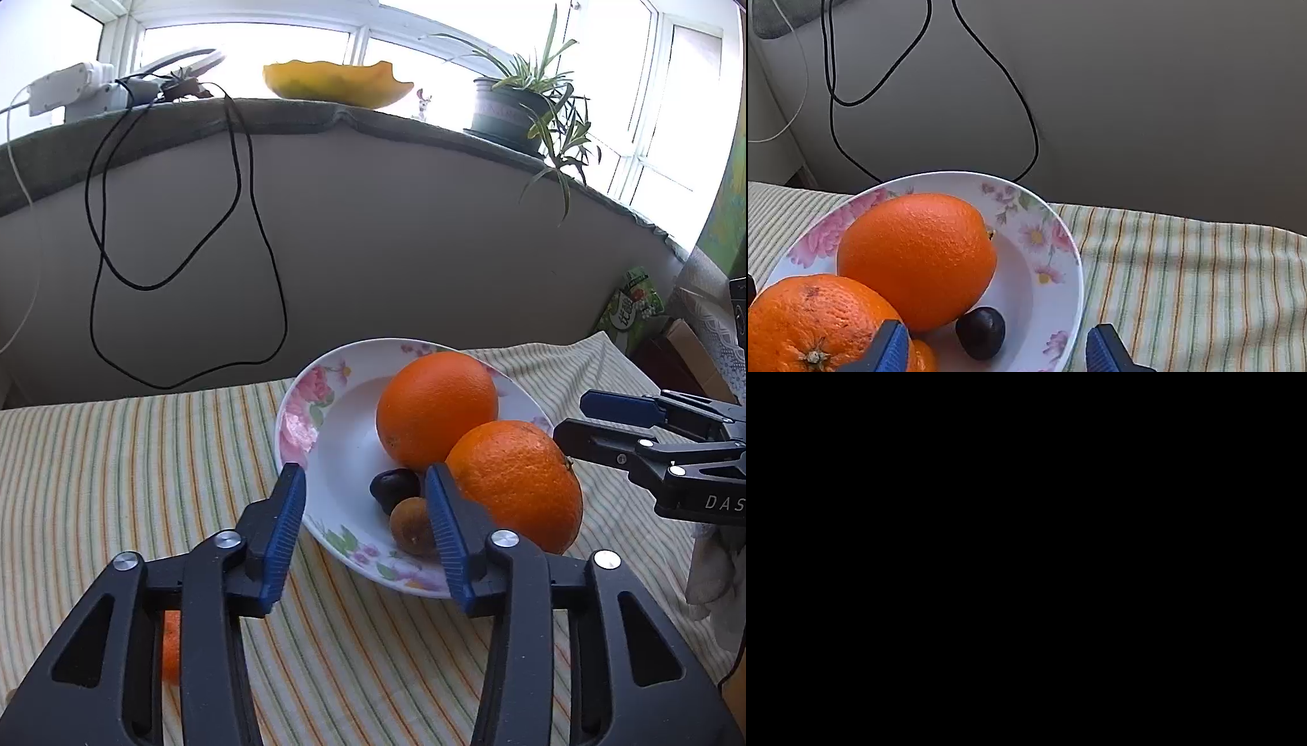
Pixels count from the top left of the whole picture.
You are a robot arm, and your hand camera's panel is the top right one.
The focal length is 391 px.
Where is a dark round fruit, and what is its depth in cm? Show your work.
Pixel: (980, 333)
Opposite edges: (970, 310), (995, 356)
Span in pixels = √((995 - 970)² + (356 - 310)²) = 52 px
True span ≈ 2.4 cm
Distance = focal length · true span / span in pixels = 391 · 2.4 / 52 = 18.0 cm
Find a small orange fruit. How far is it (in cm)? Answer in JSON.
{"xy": [926, 367], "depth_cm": 15.0}
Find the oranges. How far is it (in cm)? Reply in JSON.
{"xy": [801, 338], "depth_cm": 11.1}
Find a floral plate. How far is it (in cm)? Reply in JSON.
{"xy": [1055, 287], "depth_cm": 17.4}
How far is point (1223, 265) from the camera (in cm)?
18.5
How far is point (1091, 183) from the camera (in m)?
0.461
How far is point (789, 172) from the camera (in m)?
0.612
